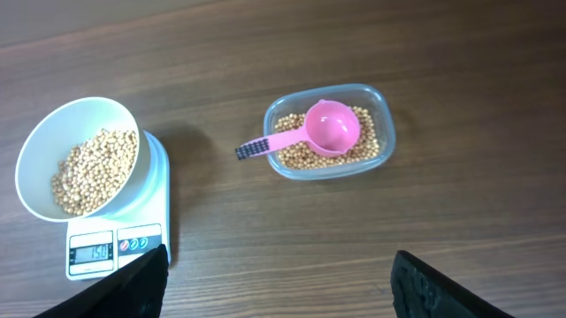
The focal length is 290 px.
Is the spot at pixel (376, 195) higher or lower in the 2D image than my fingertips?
higher

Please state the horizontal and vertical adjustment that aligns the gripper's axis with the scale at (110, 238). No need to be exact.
10 inches left, 8 inches down

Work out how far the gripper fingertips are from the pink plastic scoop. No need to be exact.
13 inches

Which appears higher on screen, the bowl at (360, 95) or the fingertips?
the bowl at (360, 95)

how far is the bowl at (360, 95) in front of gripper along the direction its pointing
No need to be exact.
12 inches

